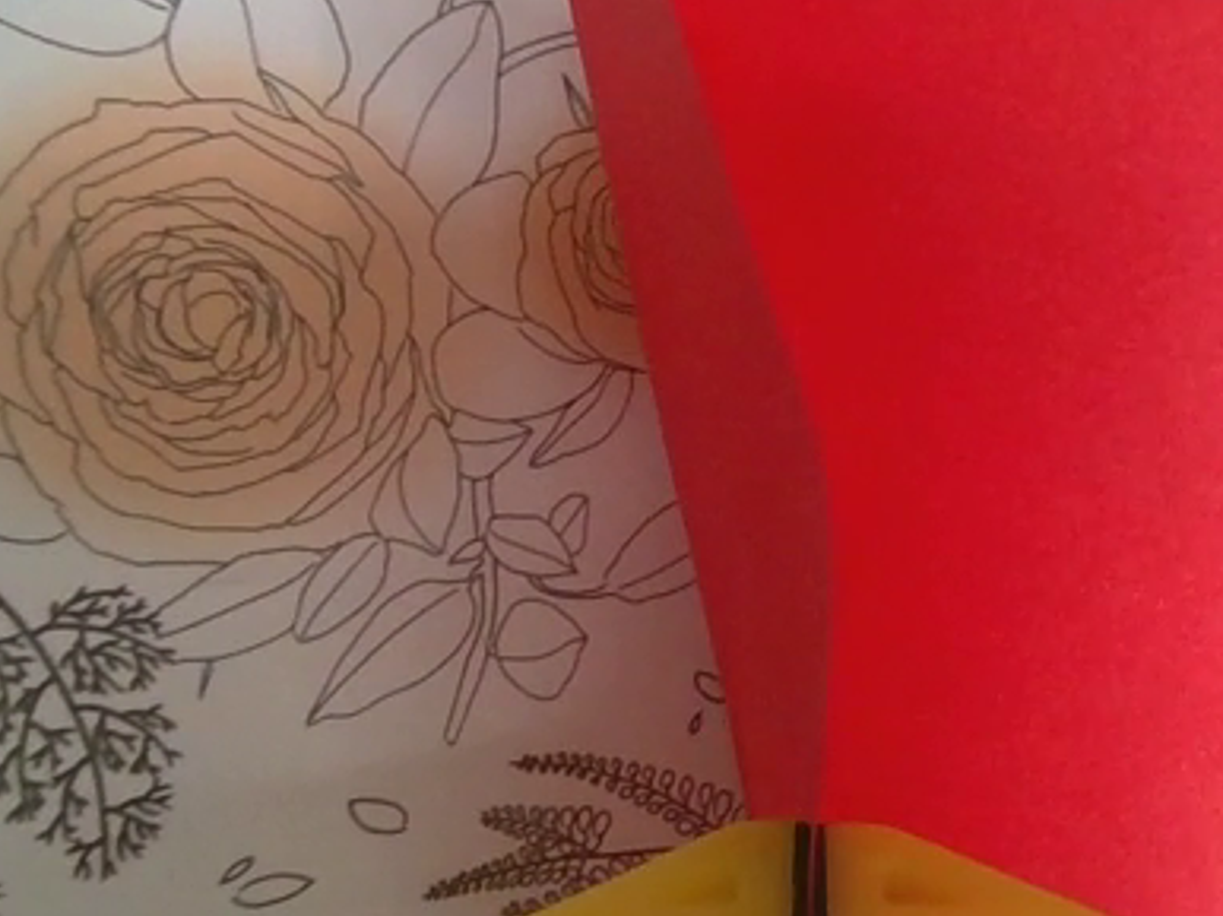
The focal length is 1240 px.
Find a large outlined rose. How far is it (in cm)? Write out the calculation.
Position in the image: (201, 293)
Edge pixels: (199, 103), (199, 559)
Apparent size = 559 - 103 = 456 px
Physical size ≈ 4.0 cm
Depth = focal length · physical size / apparent size = 1240 · 4.0 / 456 = 10.9 cm
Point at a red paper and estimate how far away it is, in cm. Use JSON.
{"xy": [1005, 245], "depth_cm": 10.9}
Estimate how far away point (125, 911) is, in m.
0.100
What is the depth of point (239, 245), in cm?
10.9
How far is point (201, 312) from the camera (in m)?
0.107
